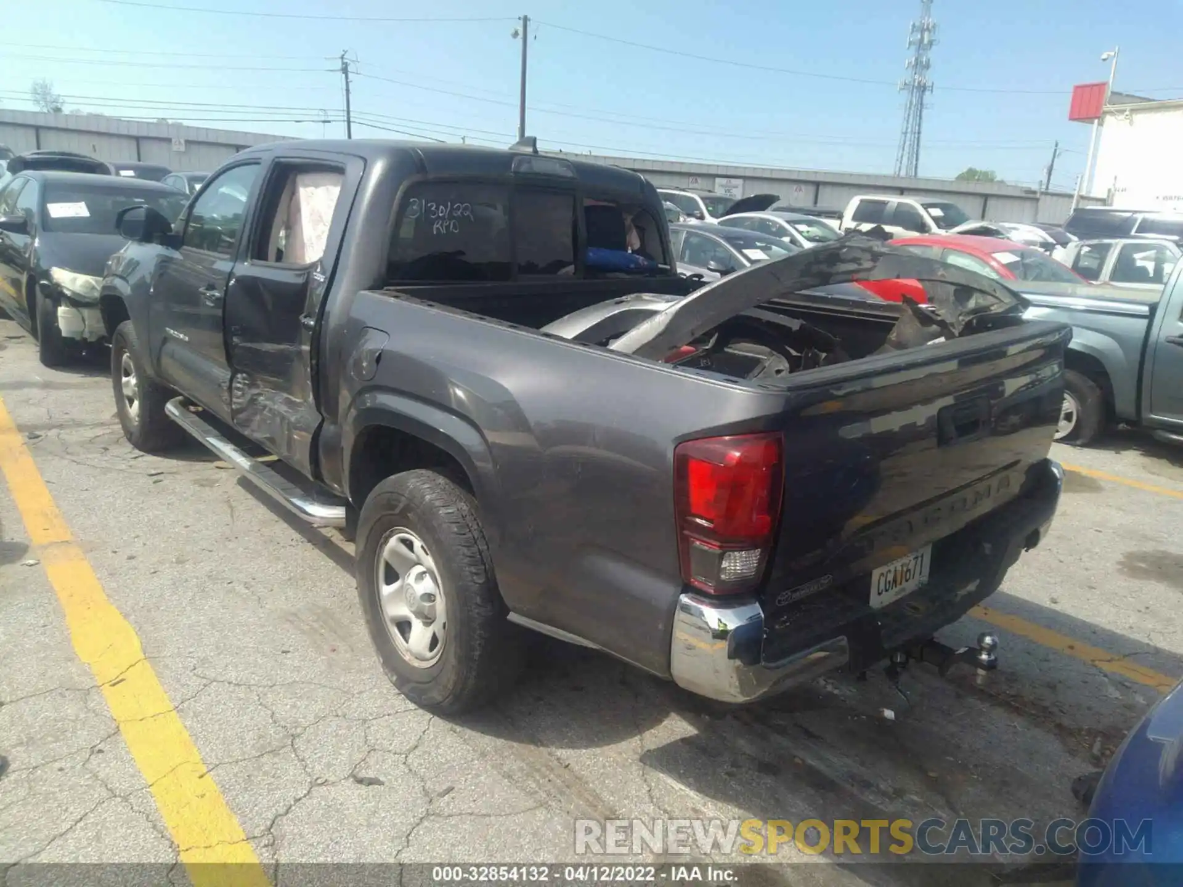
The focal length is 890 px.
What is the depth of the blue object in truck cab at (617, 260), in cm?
461.3
